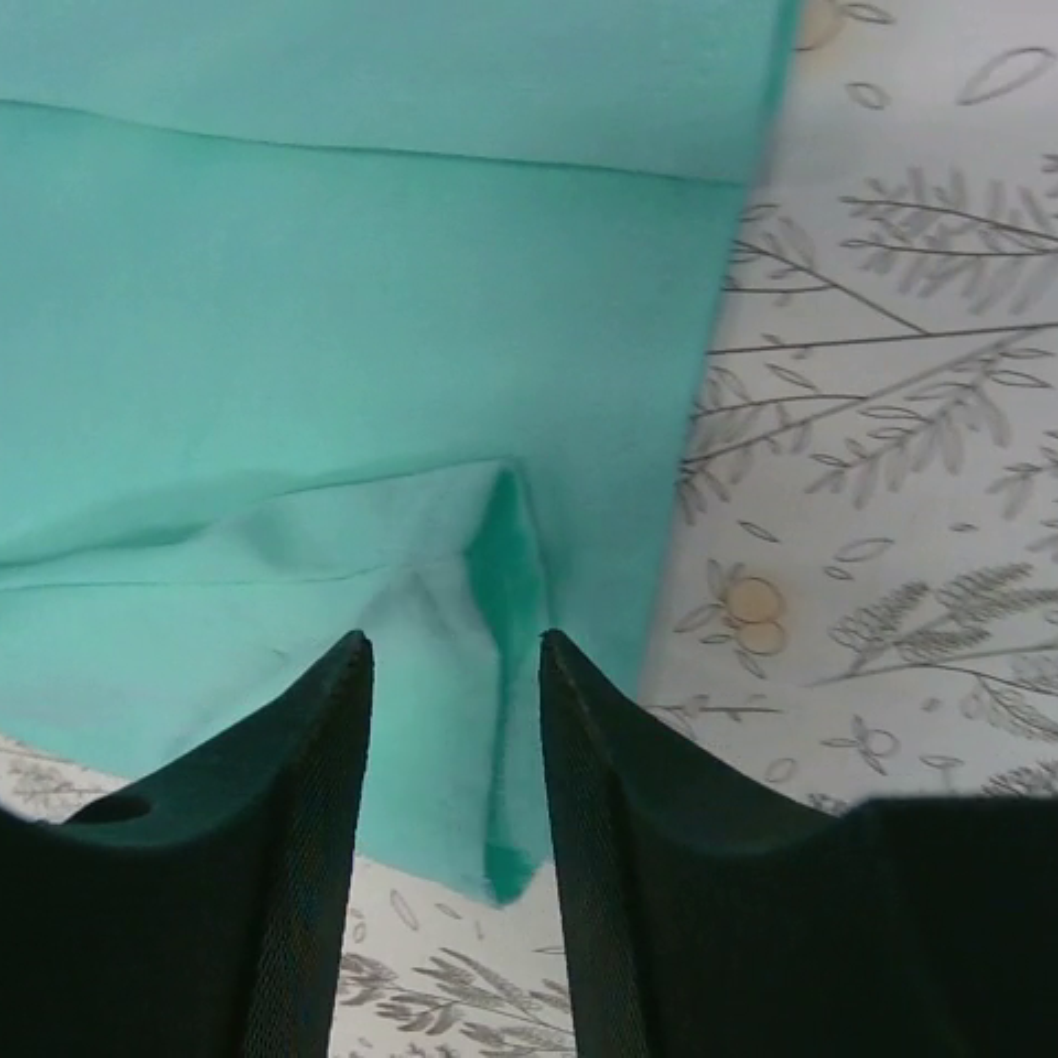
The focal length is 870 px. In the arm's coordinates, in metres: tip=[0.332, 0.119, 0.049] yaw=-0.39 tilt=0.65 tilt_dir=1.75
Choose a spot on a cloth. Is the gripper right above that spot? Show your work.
Cloth: at (192, 406)
Going straight down, the gripper lands at: (520, 579)
Offset right in the picture ≈ -0.083 m
Offset up in the picture ≈ 0.030 m
Picture right, in the arm's axes = (cos(yaw), sin(yaw)) = (cos(-0.39), sin(-0.39)) = (0.925, -0.380)
Picture up, in the arm's axes = (-sin(yaw), cos(yaw)) = (0.380, 0.925)
Move = offset right * picture right + offset up * picture up = -0.083 * (0.925, -0.380) + 0.030 * (0.380, 0.925) = (-0.065, 0.059) m
New position = tip + move = (0.332, 0.119) + (-0.065, 0.059) = (0.267, 0.178) m
Distance to move = sqrt((-0.065)^2 + 0.059^2) = 0.088 m
Lined up (within 0.02 m)? 0.088 >= 0.02, so no
